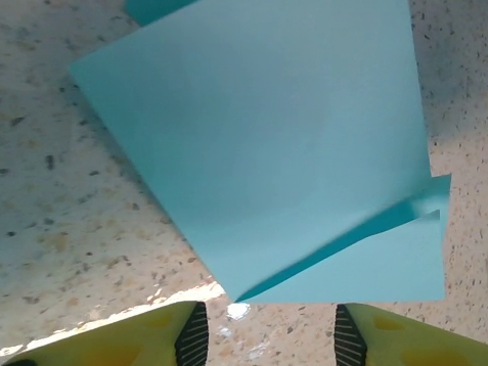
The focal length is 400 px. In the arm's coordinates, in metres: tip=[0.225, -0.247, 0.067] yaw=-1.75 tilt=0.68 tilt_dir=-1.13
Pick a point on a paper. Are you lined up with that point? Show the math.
Paper: pixel (262, 107)
Spot straight below the gripper: (181, 256)
Error right in the image ≈ 0.016 m
Error up in the image ≈ 0.052 m
Image right, in the arm's axes = (cos(yaw), sin(yaw)) = (cos(-1.75), sin(-1.75)) = (-0.178, -0.984)
Image up, in the arm's axes = (-sin(yaw), cos(yaw)) = (0.984, -0.178)
Move = error right * image right + error up * image up = 0.016 * (-0.178, -0.984) + 0.052 * (0.984, -0.178) = (0.048, -0.025) m
Goal = tip + move = (0.225, -0.247) + (0.048, -0.025) = (0.273, -0.272) m
Length of the move = sqrt(0.048^2 + (-0.025)^2) = 0.054 m
Lined up (within 0.02 m)? 0.054 >= 0.02, so no
